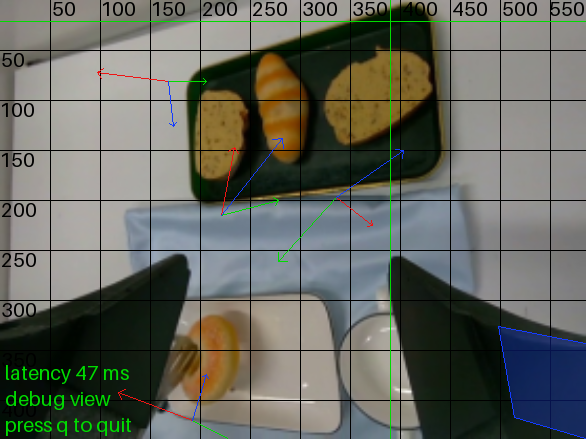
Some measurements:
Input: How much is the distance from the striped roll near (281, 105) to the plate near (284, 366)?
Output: My estimate is 296 mm.
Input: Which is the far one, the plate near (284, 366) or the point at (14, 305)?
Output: That would be the point at (14, 305).
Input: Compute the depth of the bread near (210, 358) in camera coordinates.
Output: About 399 mm from the camera.
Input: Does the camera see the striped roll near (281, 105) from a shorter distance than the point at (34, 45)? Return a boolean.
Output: true
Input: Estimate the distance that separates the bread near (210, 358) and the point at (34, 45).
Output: 624 mm or so.
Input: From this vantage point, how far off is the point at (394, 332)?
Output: Close to 351 mm.
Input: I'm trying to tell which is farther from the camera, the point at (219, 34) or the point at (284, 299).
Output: The point at (219, 34), by depth.
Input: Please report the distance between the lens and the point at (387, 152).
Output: Looks like 380 mm.
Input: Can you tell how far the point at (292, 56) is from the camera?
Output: Estimated at 429 mm.
